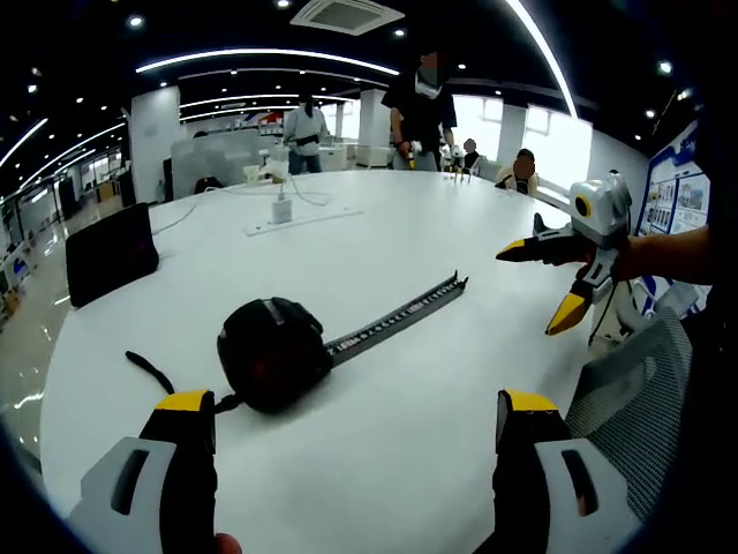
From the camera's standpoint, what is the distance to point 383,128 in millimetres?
5356

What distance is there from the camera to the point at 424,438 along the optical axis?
175 mm

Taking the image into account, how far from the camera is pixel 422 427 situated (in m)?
0.183

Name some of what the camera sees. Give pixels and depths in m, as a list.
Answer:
- blade (397,314): 0.294 m
- case (271,353): 0.156 m

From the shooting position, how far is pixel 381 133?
5.388 meters

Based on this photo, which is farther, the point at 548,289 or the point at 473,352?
the point at 548,289

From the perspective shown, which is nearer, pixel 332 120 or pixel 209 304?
pixel 209 304

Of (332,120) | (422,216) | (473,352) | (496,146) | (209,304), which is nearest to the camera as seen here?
(473,352)

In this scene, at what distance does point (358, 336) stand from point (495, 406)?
0.547 ft

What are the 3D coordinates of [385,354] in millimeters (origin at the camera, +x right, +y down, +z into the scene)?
(25, 79, 254)

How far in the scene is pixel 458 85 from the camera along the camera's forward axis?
406.9 centimetres

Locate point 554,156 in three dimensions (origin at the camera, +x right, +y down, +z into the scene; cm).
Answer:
(371.2, -242.7, 314.5)

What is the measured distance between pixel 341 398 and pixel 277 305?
105 millimetres

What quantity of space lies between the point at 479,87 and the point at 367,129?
305.0cm

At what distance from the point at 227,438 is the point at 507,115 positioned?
19.518ft

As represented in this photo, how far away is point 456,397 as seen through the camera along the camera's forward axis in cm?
20.9

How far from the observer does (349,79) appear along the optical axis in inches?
171.08

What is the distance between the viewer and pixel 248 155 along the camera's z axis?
3.459 feet
